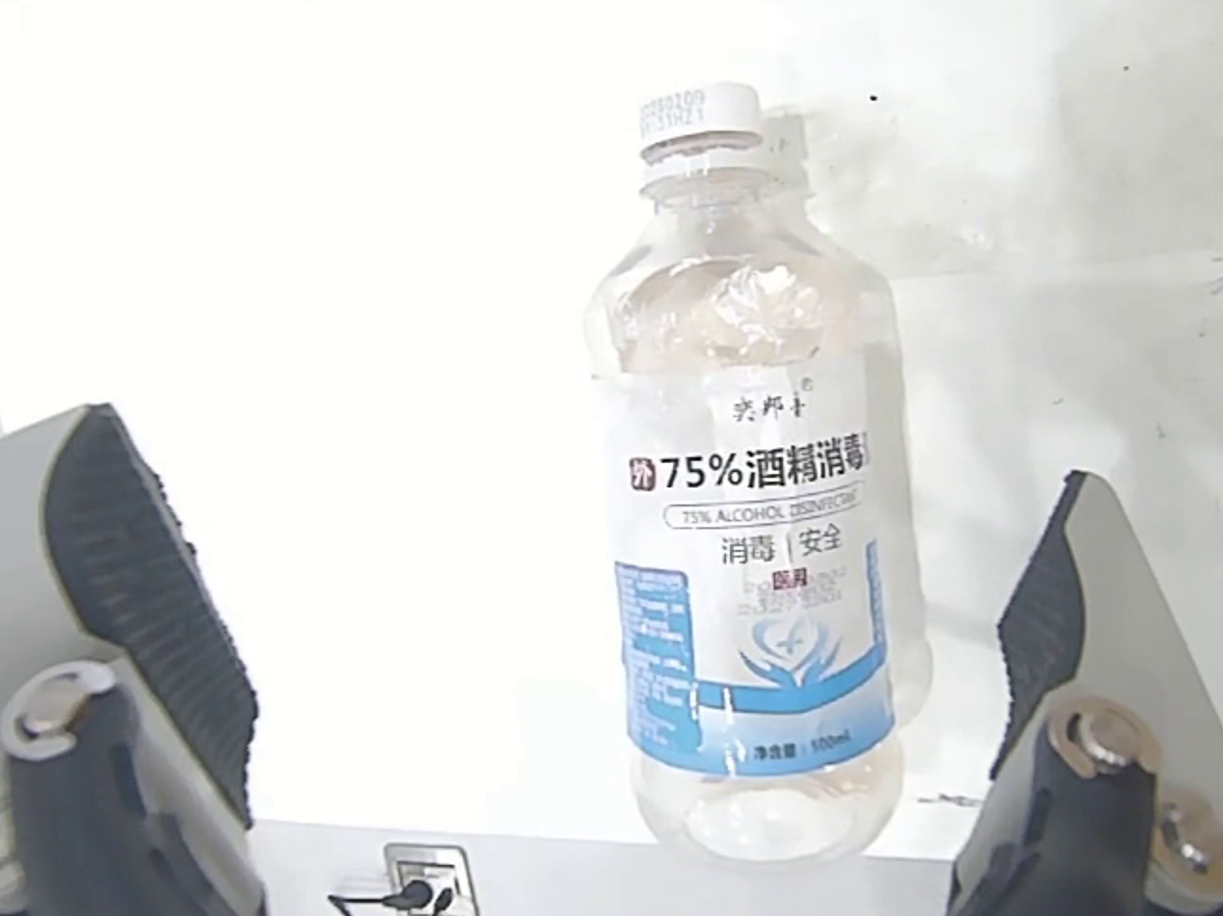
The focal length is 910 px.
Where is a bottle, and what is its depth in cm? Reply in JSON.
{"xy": [776, 655], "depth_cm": 19.4}
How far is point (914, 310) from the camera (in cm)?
23.1
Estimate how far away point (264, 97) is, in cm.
29.4
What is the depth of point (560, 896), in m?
1.026
